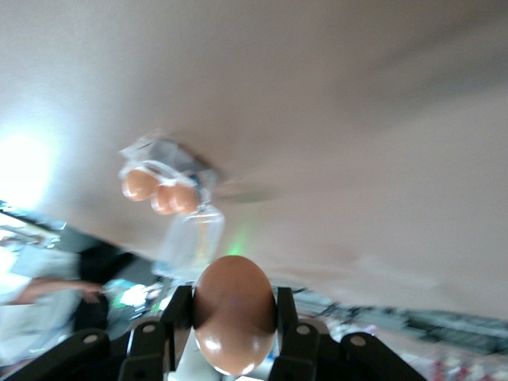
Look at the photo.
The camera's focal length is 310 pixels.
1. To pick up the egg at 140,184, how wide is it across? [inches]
1.4 in
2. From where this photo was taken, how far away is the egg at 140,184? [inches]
14.9 in
